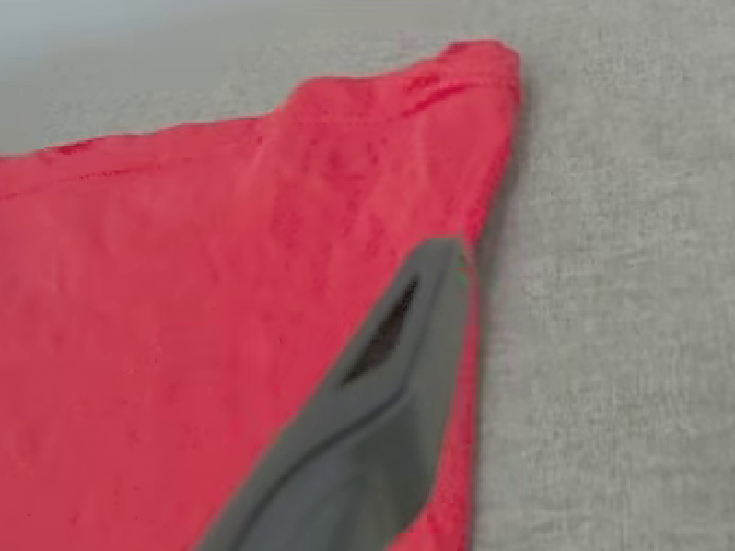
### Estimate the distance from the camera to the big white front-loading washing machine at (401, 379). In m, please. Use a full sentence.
I can't tell, because I don't see any big white front-loading washing machine.

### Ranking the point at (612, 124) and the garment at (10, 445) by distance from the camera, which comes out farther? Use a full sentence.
Comparing the point at (612, 124) with the garment at (10, 445), the object at greater depth is the garment at (10, 445).

